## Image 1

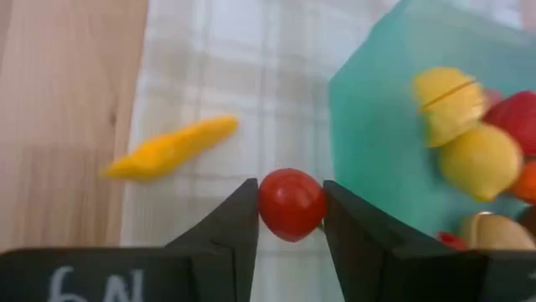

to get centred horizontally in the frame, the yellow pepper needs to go right.
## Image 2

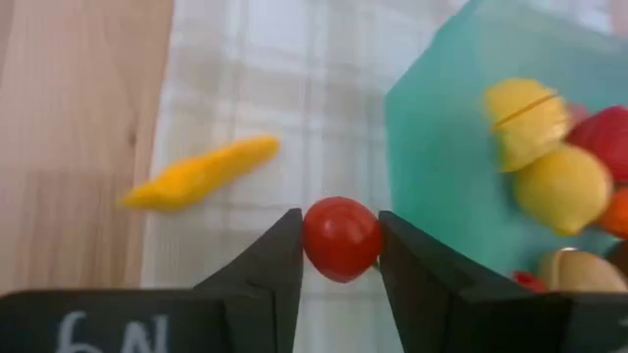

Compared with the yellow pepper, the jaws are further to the right in the image.
